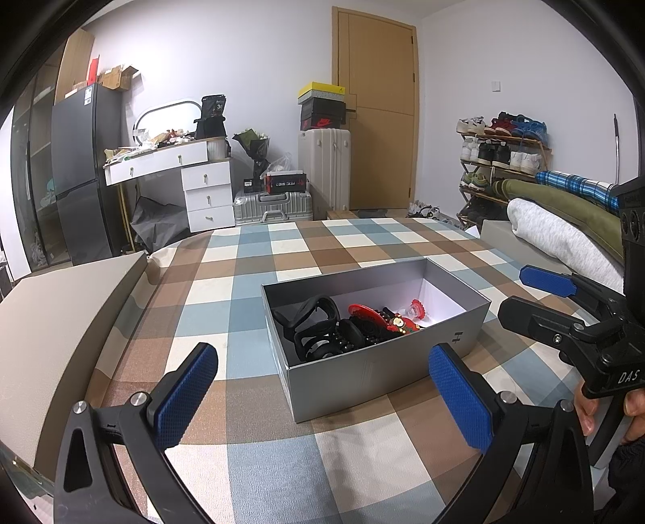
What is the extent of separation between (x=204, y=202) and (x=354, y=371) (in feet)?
5.563

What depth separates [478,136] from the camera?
1.201m

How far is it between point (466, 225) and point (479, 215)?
13.2 cm

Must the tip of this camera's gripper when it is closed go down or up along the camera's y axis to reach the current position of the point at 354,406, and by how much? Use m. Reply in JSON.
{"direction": "down", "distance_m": 0.067}

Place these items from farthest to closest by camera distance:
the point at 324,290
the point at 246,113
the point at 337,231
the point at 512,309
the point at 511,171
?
1. the point at 246,113
2. the point at 511,171
3. the point at 337,231
4. the point at 324,290
5. the point at 512,309

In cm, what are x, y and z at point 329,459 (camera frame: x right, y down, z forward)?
(0.5, 12.4, 13.4)

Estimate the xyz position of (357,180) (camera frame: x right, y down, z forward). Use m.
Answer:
(0.328, -0.889, 2.195)

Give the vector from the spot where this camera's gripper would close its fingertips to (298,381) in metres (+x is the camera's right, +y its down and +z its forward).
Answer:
(-0.015, 0.030, 0.011)

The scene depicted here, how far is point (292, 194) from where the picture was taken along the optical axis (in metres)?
1.419

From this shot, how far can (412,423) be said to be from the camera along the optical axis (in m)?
0.156

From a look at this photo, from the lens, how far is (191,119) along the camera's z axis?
1.478 meters

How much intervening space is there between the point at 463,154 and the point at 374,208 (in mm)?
1124

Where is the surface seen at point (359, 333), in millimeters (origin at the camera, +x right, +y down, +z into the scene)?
(28, 44, 185)

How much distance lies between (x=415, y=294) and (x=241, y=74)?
2177mm

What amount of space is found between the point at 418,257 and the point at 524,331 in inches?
13.25

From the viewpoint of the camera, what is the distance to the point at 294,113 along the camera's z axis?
173.0cm

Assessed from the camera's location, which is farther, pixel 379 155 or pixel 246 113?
pixel 379 155

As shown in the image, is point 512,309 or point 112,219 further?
point 112,219

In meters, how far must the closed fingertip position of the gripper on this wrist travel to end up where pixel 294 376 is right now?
0.031

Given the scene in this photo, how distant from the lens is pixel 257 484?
4.47 inches

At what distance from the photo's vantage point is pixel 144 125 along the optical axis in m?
1.349

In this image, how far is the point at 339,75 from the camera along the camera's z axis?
166.9 cm

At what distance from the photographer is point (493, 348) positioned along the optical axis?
219mm

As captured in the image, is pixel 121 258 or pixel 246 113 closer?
pixel 121 258

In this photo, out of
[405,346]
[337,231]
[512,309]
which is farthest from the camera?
[337,231]

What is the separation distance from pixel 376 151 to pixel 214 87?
1.582m

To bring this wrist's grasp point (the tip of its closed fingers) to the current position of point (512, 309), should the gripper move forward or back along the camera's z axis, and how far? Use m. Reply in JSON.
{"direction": "back", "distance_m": 0.027}
